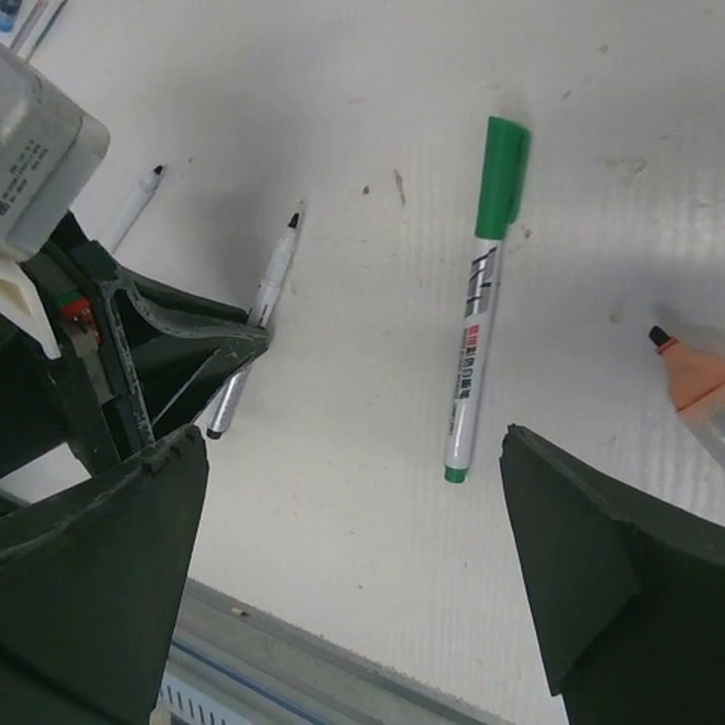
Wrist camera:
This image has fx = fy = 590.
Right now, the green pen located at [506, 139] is 12 centimetres from the gripper tips.
